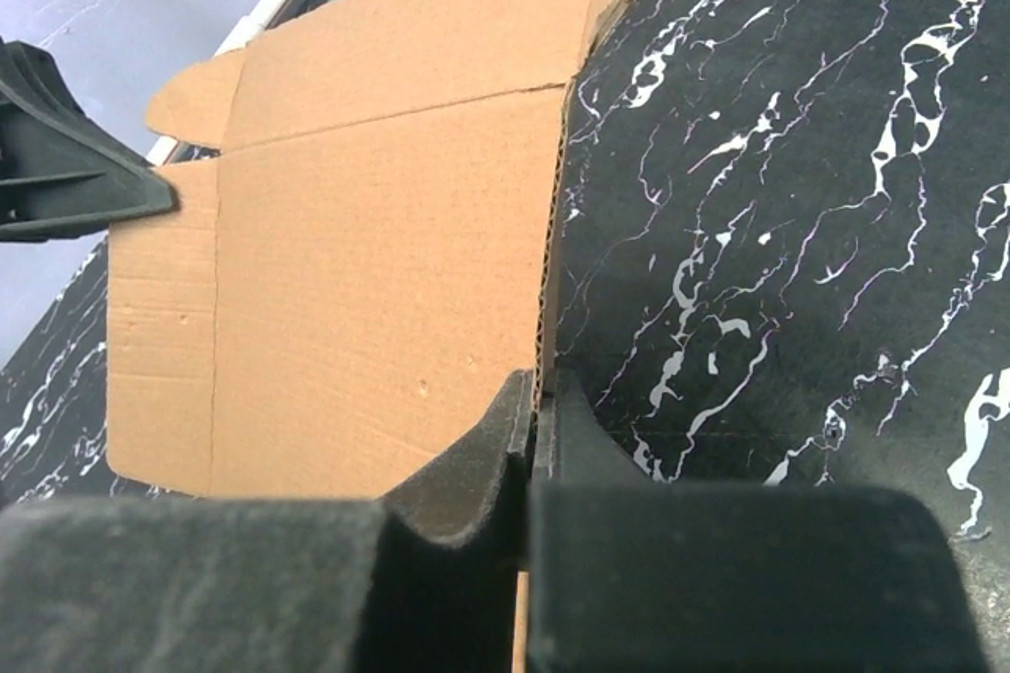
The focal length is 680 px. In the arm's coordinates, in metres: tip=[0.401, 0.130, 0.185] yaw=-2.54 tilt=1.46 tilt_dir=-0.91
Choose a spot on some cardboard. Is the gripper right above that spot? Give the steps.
Cardboard: at (328, 300)
Going straight down, the gripper lands at: (750, 543)
Gap right in the picture ≈ -0.105 m
Gap up in the picture ≈ 0.068 m
Picture right, in the arm's axes = (cos(yaw), sin(yaw)) = (cos(-2.54), sin(-2.54)) = (-0.824, -0.566)
Picture up, in the arm's axes = (-sin(yaw), cos(yaw)) = (0.566, -0.824)
Move = gap right × picture right + gap up × picture up = -0.105 × (-0.824, -0.566) + 0.068 × (0.566, -0.824) = (0.125, 0.003) m
Target = tip + move = (0.401, 0.130) + (0.125, 0.003) = (0.526, 0.133) m
Distance to move = √(0.125² + 0.003²) = 0.125 m
Lined up (within 0.02 m)? 0.125 ≥ 0.02, so no
